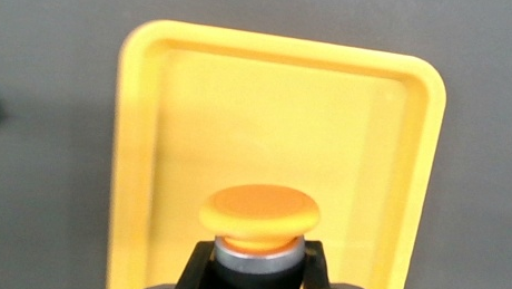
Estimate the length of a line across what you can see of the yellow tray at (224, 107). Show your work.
True size ≈ 26.6 cm
Edges: (114, 165), (426, 184)
Apparent size = √((426 - 114)² + (184 - 165)²) = 313 px
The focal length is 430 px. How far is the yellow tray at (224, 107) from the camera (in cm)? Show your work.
Depth = focal length × true size / apparent size = 430 × 26.6 / 313 = 36.5 cm
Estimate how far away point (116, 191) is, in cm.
36.9
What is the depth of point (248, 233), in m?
0.125
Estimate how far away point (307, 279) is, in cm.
13.1
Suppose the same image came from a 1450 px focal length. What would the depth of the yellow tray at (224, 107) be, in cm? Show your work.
Depth = focal length × true size / apparent size = 1450 × 26.6 / 313 = 123.2 cm
